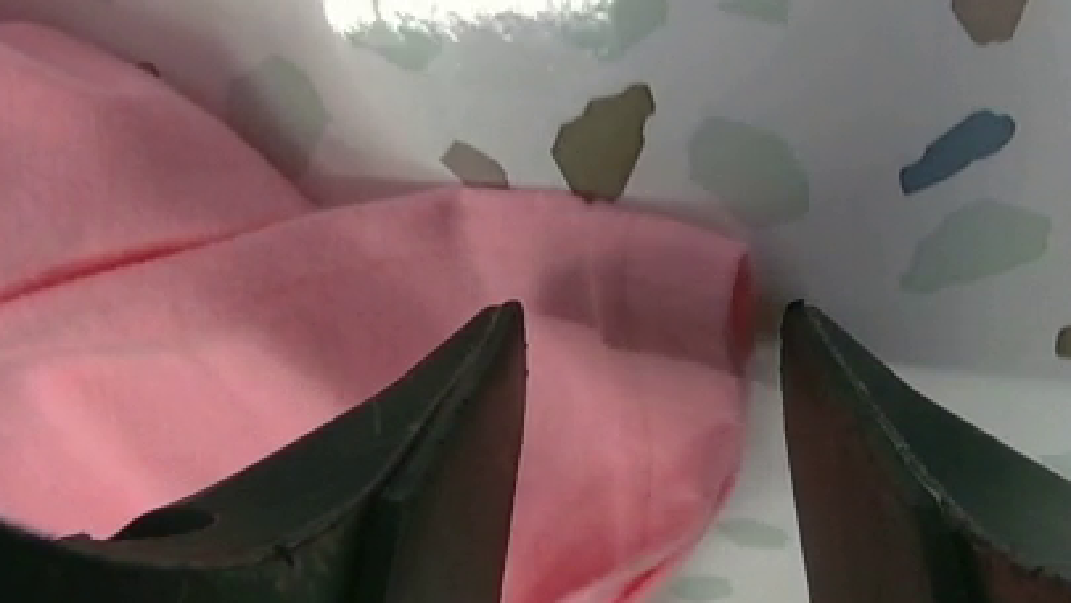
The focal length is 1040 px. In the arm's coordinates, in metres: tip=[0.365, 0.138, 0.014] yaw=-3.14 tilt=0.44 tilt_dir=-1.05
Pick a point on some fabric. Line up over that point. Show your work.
Fabric: pixel (72, 308)
Going straight down, the gripper lands at: (652, 329)
Gap right in the image: about -0.069 m
Gap up in the image: about 0.013 m
Image right, in the arm's axes = (cos(yaw), sin(yaw)) = (cos(-3.14), sin(-3.14)) = (-1.000, -0.002)
Image up, in the arm's axes = (-sin(yaw), cos(yaw)) = (0.002, -1.000)
Move = gap right * image right + gap up * image up = -0.069 * (-1.000, -0.002) + 0.013 * (0.002, -1.000) = (0.069, -0.013) m
Goal = tip + move = (0.365, 0.138) + (0.069, -0.013) = (0.434, 0.125) m
Length of the move = sqrt(0.069^2 + (-0.013)^2) = 0.070 m
Lined up already (within 0.02 m)? 0.070 >= 0.02, so no
